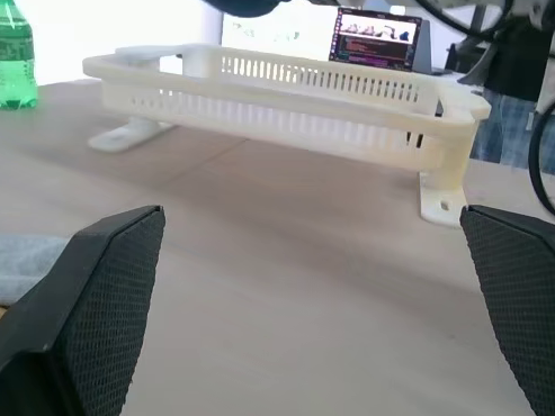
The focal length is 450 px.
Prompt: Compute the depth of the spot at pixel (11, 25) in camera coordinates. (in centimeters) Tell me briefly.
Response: The spot at pixel (11, 25) has a depth from the camera of 54.9 centimeters.

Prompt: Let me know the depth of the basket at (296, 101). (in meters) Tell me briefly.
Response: The basket at (296, 101) has a depth from the camera of 0.346 meters.

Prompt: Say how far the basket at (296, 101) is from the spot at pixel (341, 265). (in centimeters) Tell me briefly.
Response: Going straight from the basket at (296, 101) to the spot at pixel (341, 265) covers 13.1 centimeters.

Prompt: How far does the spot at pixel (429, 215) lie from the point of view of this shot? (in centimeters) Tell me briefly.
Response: The spot at pixel (429, 215) is at a depth of 41.0 centimeters.

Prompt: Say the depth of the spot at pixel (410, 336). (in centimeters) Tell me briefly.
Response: The spot at pixel (410, 336) has a depth from the camera of 26.1 centimeters.

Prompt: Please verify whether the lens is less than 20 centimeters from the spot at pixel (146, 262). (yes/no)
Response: Yes.

